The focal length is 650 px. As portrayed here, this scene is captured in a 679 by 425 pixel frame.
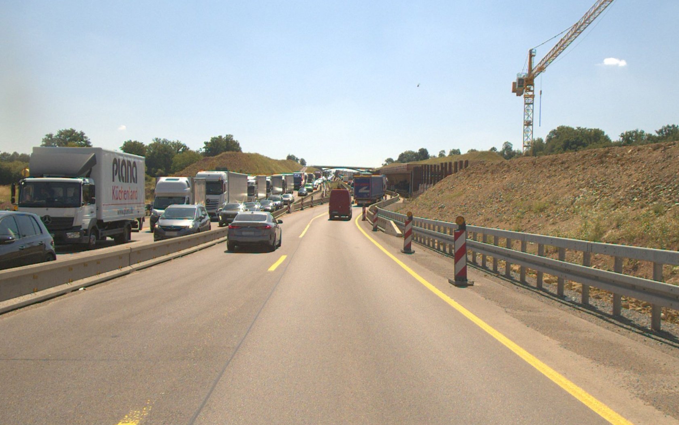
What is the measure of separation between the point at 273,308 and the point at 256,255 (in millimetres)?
11824

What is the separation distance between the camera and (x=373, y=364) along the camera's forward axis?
6.83m

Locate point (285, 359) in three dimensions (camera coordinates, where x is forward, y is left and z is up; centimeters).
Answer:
(699, 57, -149)

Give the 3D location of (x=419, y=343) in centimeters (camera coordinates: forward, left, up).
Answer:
(799, -98, -153)

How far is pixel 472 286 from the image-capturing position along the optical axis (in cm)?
1438

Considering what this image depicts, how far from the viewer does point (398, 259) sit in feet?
70.5

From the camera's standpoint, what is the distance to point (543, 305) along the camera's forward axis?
11.7 m

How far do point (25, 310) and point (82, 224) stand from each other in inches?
537

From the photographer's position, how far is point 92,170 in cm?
2475

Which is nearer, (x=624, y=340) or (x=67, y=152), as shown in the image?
(x=624, y=340)

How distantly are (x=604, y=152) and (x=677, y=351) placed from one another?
29.7m

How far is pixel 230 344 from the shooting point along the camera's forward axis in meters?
7.72

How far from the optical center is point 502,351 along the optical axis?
7.58 m

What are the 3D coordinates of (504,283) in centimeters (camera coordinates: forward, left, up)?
(1566, -398, -162)

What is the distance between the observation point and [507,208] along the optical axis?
38277 millimetres

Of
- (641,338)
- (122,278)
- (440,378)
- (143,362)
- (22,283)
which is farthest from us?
(122,278)

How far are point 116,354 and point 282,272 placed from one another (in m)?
9.66

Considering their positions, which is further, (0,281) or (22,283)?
(22,283)

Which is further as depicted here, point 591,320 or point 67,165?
point 67,165

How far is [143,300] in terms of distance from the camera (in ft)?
37.6

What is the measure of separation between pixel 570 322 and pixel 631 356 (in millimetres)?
2497

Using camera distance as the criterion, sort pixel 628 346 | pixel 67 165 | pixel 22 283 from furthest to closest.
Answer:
pixel 67 165 > pixel 22 283 > pixel 628 346

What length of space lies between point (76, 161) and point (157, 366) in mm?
19286
